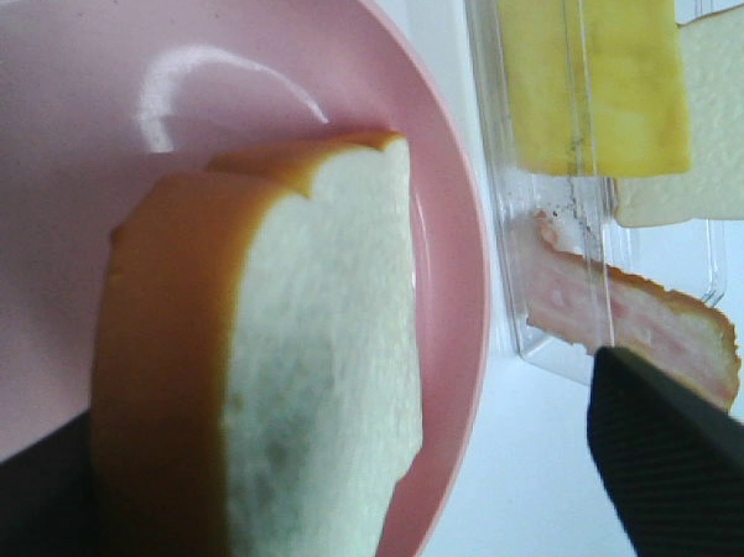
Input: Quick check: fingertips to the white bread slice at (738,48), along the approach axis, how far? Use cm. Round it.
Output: 19 centimeters forward.
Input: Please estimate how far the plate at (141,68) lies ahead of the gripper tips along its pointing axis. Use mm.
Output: The plate at (141,68): 58 millimeters.
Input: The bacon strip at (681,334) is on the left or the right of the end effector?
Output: Confirmed: right.
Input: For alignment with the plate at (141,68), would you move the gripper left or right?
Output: Left, no doubt.
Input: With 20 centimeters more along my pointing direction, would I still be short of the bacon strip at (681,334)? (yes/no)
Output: no
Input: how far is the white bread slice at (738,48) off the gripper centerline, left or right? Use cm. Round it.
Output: Approximately 16 centimeters to the right.
